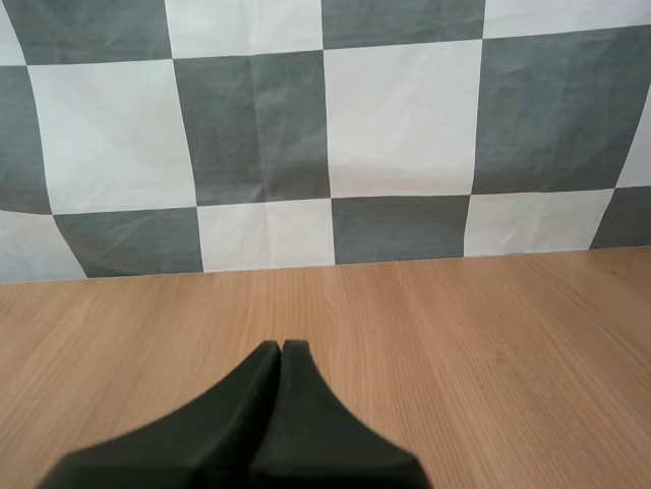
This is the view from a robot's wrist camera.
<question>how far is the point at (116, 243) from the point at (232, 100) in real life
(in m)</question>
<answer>0.21 m</answer>
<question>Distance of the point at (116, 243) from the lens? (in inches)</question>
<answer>18 in</answer>
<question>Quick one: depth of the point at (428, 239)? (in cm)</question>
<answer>47 cm</answer>
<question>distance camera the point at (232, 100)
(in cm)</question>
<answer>42 cm</answer>
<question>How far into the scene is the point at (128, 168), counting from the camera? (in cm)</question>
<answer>44 cm</answer>
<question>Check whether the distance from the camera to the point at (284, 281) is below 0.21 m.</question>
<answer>no</answer>
